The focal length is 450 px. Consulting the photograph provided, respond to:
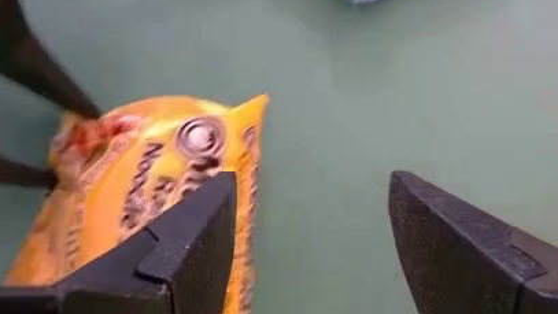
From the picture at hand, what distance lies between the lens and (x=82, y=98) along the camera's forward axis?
0.791ft

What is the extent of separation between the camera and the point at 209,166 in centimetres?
19.2

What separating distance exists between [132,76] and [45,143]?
0.058 m

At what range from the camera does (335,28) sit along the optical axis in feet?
0.866

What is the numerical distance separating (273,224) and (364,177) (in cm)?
5.3

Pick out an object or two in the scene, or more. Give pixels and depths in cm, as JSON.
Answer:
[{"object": "yellow Creamy Chicken noodle packet", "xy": [141, 204], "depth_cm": 18.8}]

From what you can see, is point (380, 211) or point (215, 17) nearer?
point (380, 211)

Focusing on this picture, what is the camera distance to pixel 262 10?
0.268 meters

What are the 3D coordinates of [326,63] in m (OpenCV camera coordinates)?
(0.028, -0.054, 0.256)

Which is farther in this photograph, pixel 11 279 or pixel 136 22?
pixel 136 22

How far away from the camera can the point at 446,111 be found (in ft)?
0.804

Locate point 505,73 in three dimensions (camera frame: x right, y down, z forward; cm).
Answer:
(13.1, -4.8, 25.3)

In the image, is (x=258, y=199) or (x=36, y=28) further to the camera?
(x=36, y=28)

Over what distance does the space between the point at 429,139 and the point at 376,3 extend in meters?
0.093

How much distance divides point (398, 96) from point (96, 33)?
181 millimetres

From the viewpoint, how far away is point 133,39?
0.261m

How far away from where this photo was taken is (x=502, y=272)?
2.50 inches

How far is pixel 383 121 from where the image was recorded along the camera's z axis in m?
0.244
